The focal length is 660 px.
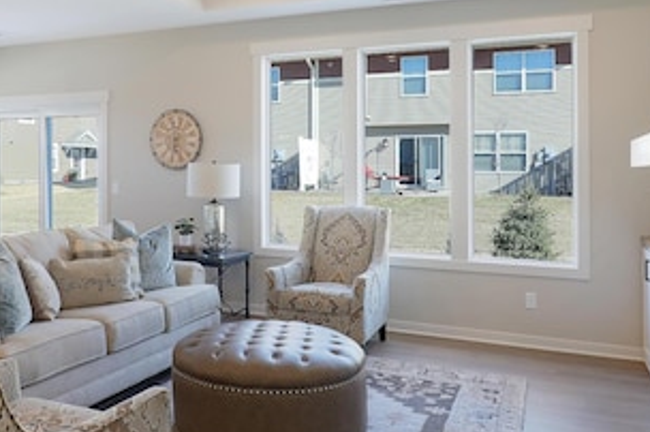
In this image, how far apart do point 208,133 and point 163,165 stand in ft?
1.97

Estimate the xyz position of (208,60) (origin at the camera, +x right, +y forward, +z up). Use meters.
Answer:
(-1.09, 5.91, 1.44)

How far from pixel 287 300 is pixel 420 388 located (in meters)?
1.07

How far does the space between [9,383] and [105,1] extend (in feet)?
11.3

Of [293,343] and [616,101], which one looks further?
[616,101]

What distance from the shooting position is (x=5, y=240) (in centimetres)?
364

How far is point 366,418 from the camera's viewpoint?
11.1 feet

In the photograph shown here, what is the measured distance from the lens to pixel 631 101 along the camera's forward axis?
4.92 meters

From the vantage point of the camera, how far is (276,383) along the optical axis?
2.94m

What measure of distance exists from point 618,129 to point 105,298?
12.2ft

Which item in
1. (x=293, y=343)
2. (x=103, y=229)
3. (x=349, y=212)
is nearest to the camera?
(x=293, y=343)

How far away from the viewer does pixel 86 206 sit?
6.80 metres

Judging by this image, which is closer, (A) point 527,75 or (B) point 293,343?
(B) point 293,343

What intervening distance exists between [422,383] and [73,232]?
238 centimetres

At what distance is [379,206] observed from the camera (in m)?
5.64

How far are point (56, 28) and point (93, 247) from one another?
3.08 metres

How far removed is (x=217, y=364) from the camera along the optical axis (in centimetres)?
303

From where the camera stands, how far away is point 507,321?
5.30 meters

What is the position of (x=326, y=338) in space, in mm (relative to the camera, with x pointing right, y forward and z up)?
(-15, 3477, -622)

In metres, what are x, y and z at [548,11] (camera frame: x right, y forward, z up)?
(1.63, 5.04, 1.53)

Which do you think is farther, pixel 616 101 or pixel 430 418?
pixel 616 101

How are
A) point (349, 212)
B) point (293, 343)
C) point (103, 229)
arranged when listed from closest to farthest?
point (293, 343), point (103, 229), point (349, 212)

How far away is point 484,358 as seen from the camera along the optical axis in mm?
4873
